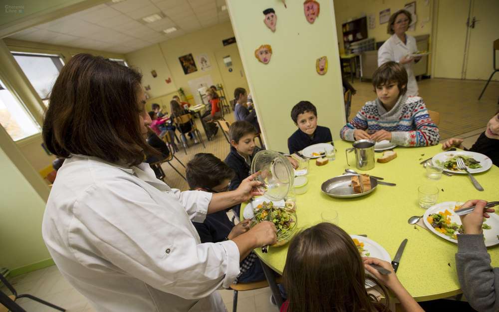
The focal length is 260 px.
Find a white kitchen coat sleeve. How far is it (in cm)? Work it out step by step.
Position in the image: (148, 240)
Edge pixels: (74, 207), (234, 277)
Apparent size = √((234 − 74)² + (277 − 207)²) = 175 px
True size ≈ 40.6 cm
Distance from the camera = focal length × true size ÷ apparent size = 260 × 40.6 ÷ 175 = 60.3 cm
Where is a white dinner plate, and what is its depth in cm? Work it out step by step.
Position in the image: (472, 154)
Edge pixels: (433, 156), (491, 163)
Apparent size = √((491 − 433)² + (163 − 156)²) = 58 px
True size ≈ 23.0 cm
Distance from the camera = focal length × true size ÷ apparent size = 260 × 23.0 ÷ 58 = 103.1 cm
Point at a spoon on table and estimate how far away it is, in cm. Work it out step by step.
Position in the image: (356, 173)
Edge pixels: (345, 169), (383, 179)
Apparent size = √((383 − 345)² + (179 − 169)²) = 39 px
True size ≈ 17.5 cm
Distance from the camera = focal length × true size ÷ apparent size = 260 × 17.5 ÷ 39 = 116.7 cm
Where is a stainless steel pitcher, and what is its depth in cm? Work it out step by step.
Position in the image: (363, 154)
Edge pixels: (361, 140), (364, 169)
Apparent size = √((364 − 361)² + (169 − 140)²) = 29 px
True size ≈ 13.0 cm
Distance from the camera = focal length × true size ÷ apparent size = 260 × 13.0 ÷ 29 = 116.6 cm
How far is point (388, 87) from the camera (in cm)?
135.8
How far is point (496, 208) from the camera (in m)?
0.782
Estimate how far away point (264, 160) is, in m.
1.001
